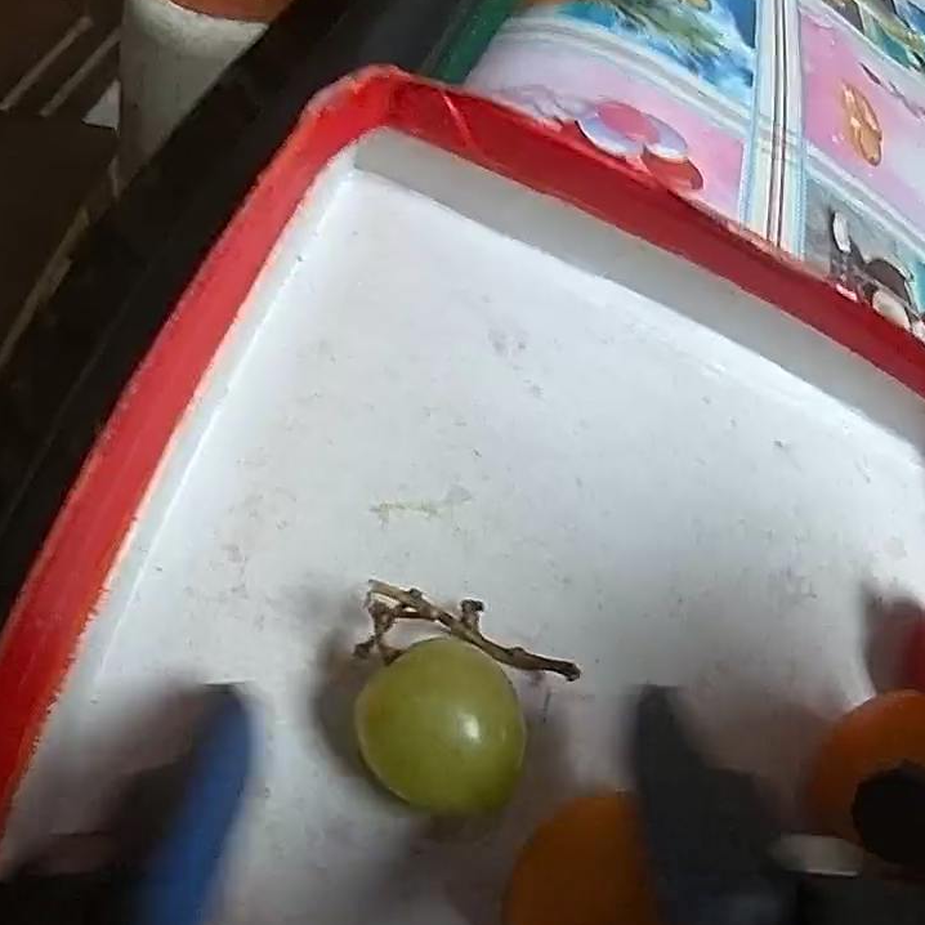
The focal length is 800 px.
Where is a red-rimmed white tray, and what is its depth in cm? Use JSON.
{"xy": [461, 358], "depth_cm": 16.1}
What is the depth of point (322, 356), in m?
0.153
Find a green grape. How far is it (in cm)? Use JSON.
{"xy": [439, 718], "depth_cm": 11.0}
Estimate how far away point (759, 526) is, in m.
0.165
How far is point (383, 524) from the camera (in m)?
0.143
